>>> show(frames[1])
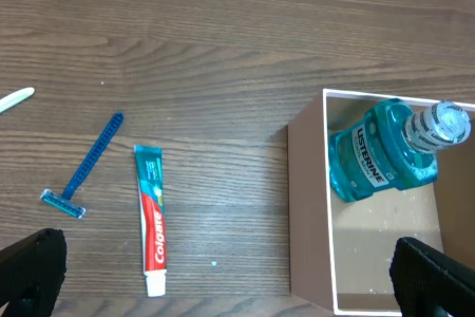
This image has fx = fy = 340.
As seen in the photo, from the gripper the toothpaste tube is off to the left.
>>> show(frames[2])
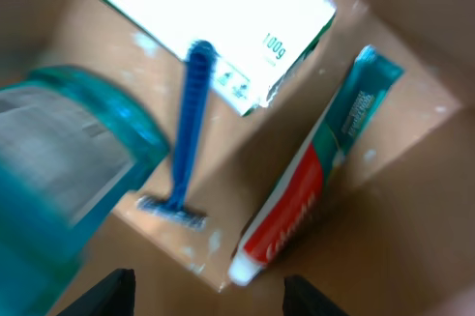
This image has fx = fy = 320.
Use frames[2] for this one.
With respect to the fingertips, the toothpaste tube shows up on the right side of the frame.
